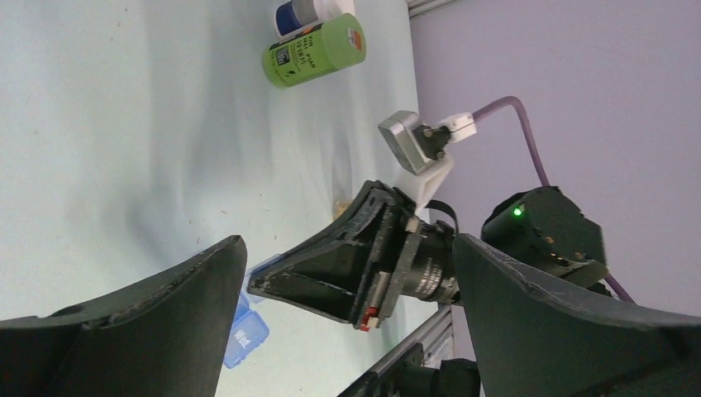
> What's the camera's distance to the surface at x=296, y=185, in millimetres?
424
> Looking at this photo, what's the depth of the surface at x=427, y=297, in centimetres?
27.4
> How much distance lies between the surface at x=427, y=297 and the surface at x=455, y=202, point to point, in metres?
0.605
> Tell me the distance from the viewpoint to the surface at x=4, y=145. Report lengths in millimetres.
205
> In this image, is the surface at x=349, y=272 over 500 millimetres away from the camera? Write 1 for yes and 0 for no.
0
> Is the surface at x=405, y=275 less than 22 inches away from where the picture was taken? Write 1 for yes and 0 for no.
1
